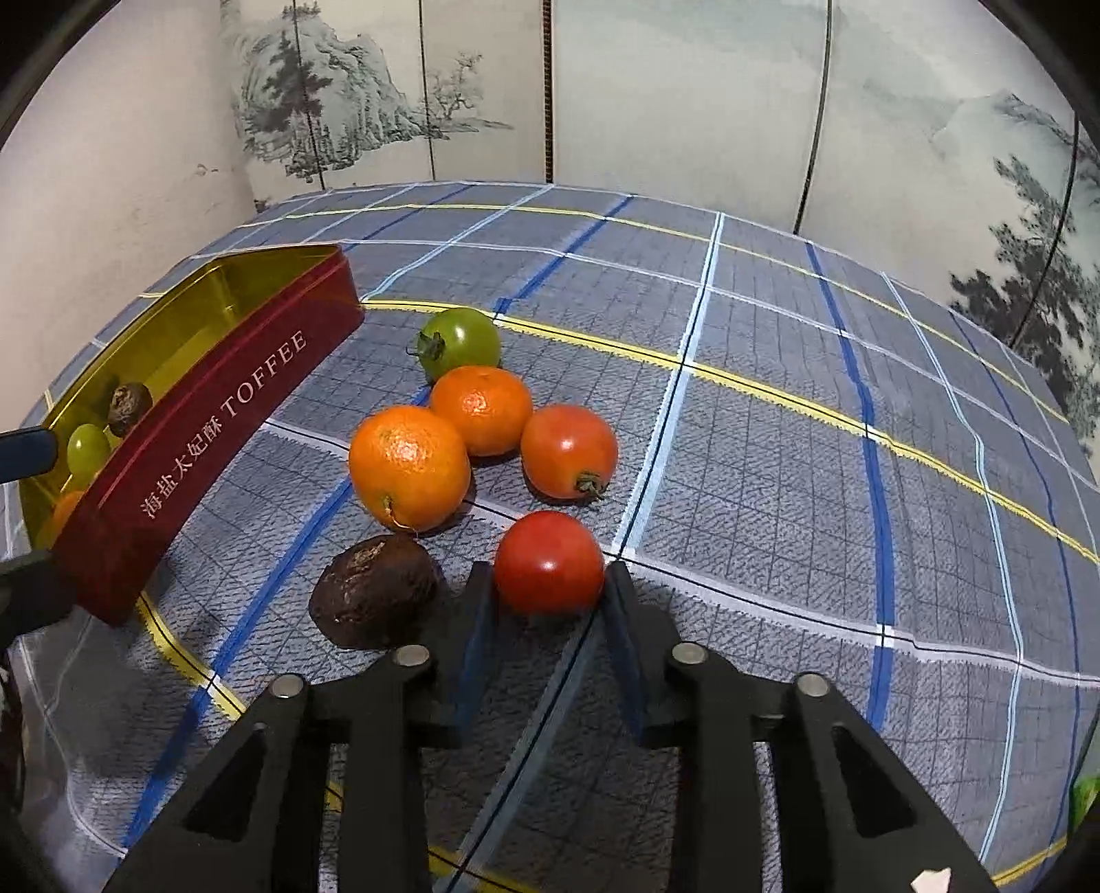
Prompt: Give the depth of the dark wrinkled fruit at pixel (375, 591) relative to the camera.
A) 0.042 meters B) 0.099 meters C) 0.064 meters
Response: B) 0.099 meters

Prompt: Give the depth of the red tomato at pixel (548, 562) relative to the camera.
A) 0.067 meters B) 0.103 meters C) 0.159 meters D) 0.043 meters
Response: B) 0.103 meters

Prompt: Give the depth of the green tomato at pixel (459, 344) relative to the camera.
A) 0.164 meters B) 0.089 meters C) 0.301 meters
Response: A) 0.164 meters

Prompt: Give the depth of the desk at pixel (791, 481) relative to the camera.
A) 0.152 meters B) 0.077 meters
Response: A) 0.152 meters

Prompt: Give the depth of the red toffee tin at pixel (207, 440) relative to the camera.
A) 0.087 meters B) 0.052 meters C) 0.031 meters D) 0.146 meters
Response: D) 0.146 meters

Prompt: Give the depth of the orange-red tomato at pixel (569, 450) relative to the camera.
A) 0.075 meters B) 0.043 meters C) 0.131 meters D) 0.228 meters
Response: C) 0.131 meters

